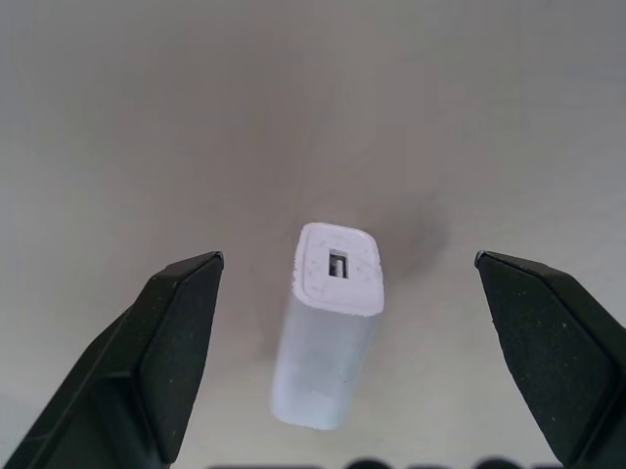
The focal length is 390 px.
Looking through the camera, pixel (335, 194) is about 0.111 m away.
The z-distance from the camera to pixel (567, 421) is 0.068 m.
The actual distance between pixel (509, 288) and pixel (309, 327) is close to 0.047 m.
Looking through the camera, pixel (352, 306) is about 0.088 m away.
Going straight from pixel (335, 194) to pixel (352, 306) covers 0.037 m.
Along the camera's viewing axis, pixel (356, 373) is 0.102 m out.
